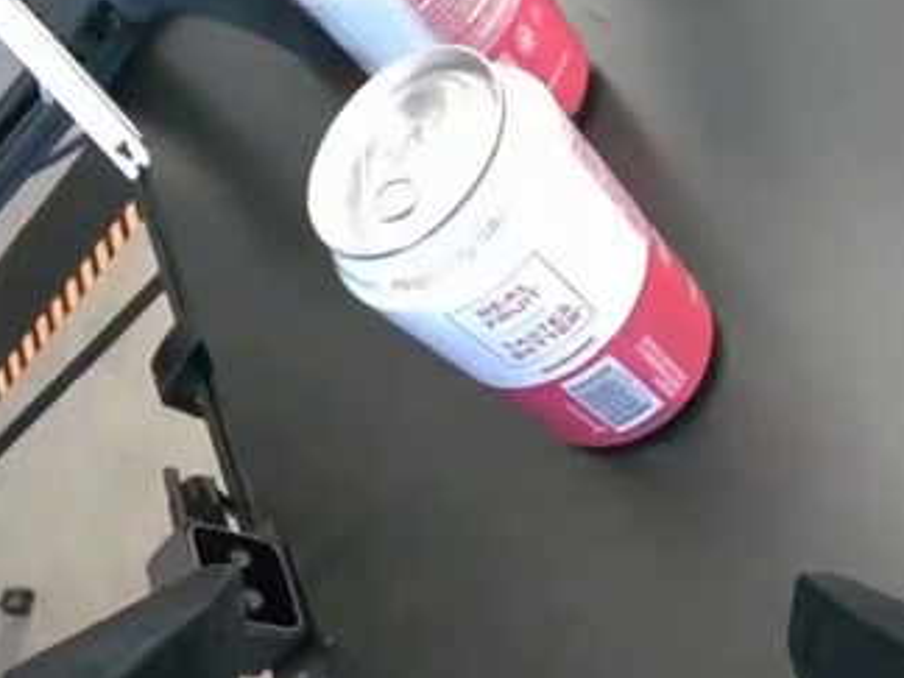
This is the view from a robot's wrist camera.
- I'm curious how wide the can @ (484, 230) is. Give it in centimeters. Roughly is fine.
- Close to 6 cm.
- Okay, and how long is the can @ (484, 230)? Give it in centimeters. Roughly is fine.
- Looks like 13 cm.
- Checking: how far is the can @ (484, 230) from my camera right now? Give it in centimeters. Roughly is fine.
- That's 20 cm.
